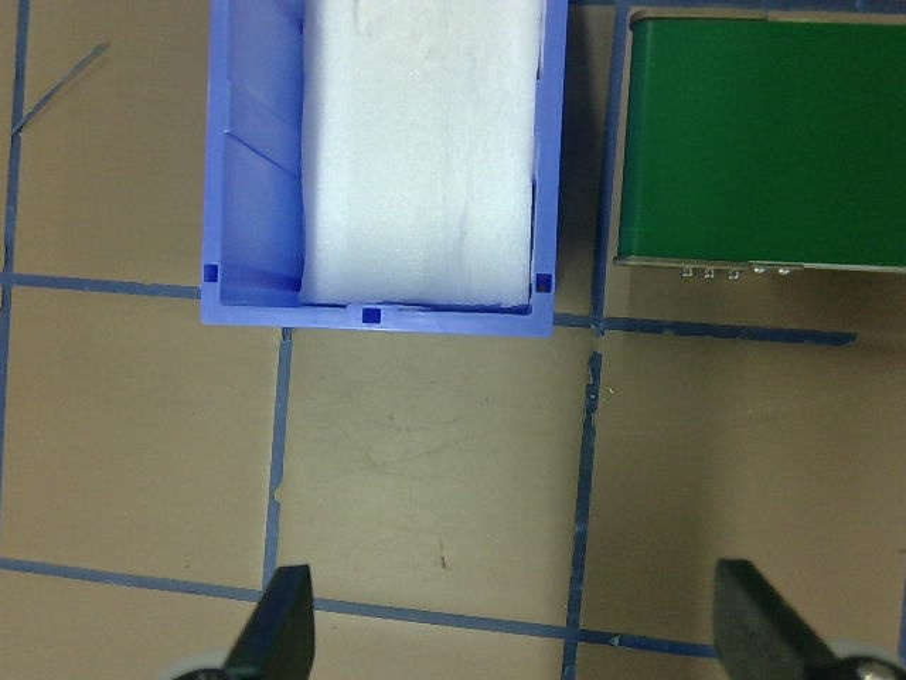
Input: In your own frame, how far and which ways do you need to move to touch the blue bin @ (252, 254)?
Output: Left: 143 mm; up: 84 mm; forward: 264 mm.
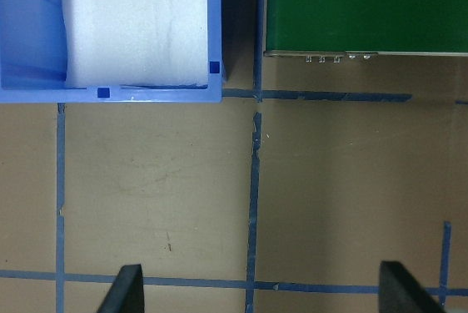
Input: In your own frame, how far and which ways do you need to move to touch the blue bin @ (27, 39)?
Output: Left: 206 mm; up: 123 mm; forward: 222 mm.
